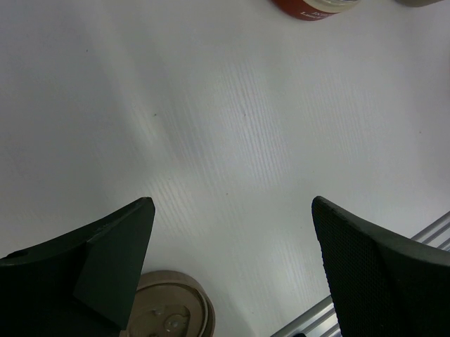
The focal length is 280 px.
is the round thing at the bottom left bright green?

no, it's a dull brownish colour.

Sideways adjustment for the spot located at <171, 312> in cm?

left 5.8

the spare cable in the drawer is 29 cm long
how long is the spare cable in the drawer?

the spare cable is 29 cm long.

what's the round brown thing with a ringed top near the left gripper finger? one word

can

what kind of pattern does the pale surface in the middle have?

fine wood-like grain lines

